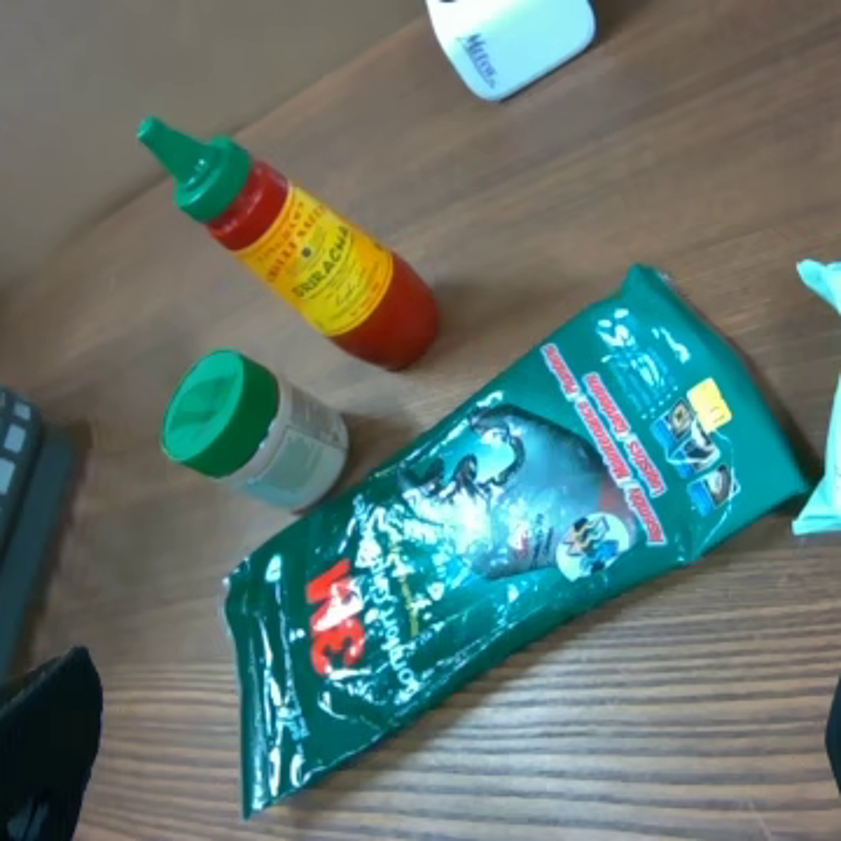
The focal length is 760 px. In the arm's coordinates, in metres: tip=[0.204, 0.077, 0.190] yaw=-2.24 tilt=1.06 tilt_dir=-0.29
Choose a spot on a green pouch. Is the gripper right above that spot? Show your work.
Green pouch: pixel (608, 459)
Where the gripper would land: (812, 788)
Offset right in the picture ≈ -0.053 m
Offset up in the picture ≈ 0.127 m
Picture right, in the arm's axes = (cos(yaw), sin(yaw)) = (cos(-2.24), sin(-2.24)) = (-0.620, -0.784)
Picture up, in the arm's axes = (-sin(yaw), cos(yaw)) = (0.784, -0.620)
Move = offset right * picture right + offset up * picture up = -0.053 * (-0.620, -0.784) + 0.127 * (0.784, -0.620) = (0.132, -0.037) m
Goal = tip + move = (0.204, 0.077) + (0.132, -0.037) = (0.336, 0.040) m
Length of the move = sqrt(0.132^2 + (-0.037)^2) = 0.137 m
Lined up (within 0.02 m)? 0.137 >= 0.02, so no
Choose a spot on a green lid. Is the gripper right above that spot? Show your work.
Green lid: pixel (225, 405)
Where the gripper would land: (812, 788)
Offset right in the picture ≈ -0.226 m
Offset up in the picture ≈ 0.176 m
Picture right, in the arm's axes = (cos(yaw), sin(yaw)) = (cos(-2.24), sin(-2.24)) = (-0.620, -0.784)
Picture up, in the arm's axes = (-sin(yaw), cos(yaw)) = (0.784, -0.620)
Move = offset right * picture right + offset up * picture up = -0.226 * (-0.620, -0.784) + 0.176 * (0.784, -0.620) = (0.278, 0.068) m
Goal = tip + move = (0.204, 0.077) + (0.278, 0.068) = (0.482, 0.145) m
Length of the move = sqrt(0.278^2 + 0.068^2) = 0.286 m
Lined up (within 0.02 m)? 0.286 >= 0.02, so no
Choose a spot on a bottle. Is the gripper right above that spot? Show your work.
Bottle: pixel (318, 260)
Where the gripper would land: (812, 788)
Offset right in the picture ≈ -0.163 m
Offset up in the picture ≈ 0.235 m
Picture right, in the arm's axes = (cos(yaw), sin(yaw)) = (cos(-2.24), sin(-2.24)) = (-0.620, -0.784)
Picture up, in the arm's axes = (-sin(yaw), cos(yaw)) = (0.784, -0.620)
Move = offset right * picture right + offset up * picture up = -0.163 * (-0.620, -0.784) + 0.235 * (0.784, -0.620) = (0.285, -0.018) m
Goal = tip + move = (0.204, 0.077) + (0.285, -0.018) = (0.489, 0.059) m
Length of the move = sqrt(0.285^2 + (-0.018)^2) = 0.286 m
Lined up (within 0.02 m)? 0.286 >= 0.02, so no
